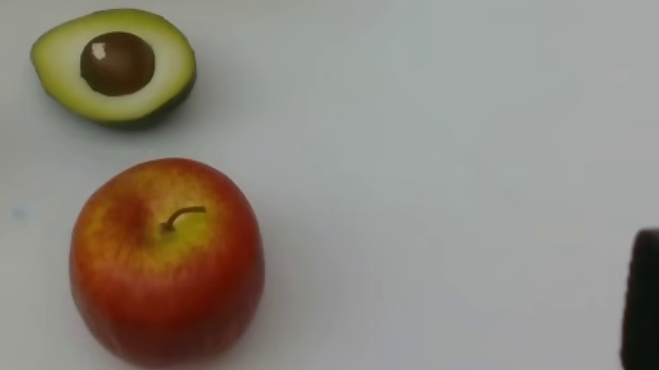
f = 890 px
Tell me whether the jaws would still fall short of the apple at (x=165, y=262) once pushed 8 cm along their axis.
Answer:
Yes
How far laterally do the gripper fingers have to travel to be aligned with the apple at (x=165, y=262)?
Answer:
The horizontal offset in the image from the tool tip to the apple at (x=165, y=262) is 35 mm left.
